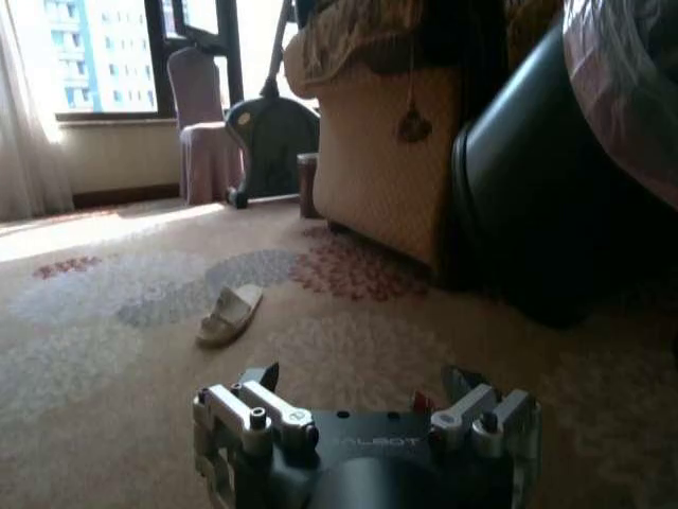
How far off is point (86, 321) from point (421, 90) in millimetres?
1004

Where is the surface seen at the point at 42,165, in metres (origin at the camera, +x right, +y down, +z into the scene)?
(-2.102, -0.481, 2.408)

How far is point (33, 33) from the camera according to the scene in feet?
7.812

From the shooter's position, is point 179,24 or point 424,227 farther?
point 179,24

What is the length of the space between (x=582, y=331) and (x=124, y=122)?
10.083 feet

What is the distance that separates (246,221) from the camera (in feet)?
6.165

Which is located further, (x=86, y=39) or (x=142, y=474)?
(x=86, y=39)

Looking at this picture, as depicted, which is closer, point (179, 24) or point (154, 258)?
point (154, 258)

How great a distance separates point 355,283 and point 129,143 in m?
2.491

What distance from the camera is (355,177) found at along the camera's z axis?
50.32 inches

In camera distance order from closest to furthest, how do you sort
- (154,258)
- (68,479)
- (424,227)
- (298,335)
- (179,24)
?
(68,479)
(298,335)
(424,227)
(154,258)
(179,24)

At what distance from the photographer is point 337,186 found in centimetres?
141.5

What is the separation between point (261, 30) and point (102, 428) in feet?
10.239

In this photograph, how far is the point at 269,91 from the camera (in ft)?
7.585

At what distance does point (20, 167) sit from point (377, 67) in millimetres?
2655

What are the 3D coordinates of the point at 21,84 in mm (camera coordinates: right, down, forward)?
(-2144, -867, 2305)

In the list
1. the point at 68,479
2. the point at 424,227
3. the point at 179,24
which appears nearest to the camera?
the point at 68,479

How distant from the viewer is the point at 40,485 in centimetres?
47.1

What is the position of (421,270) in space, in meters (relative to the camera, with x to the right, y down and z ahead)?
(0.251, 0.032, 1.102)

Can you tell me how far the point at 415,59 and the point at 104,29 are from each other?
285.4cm

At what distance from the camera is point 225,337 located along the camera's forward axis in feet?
2.541

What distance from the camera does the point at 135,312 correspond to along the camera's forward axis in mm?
937

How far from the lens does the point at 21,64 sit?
90.95 inches
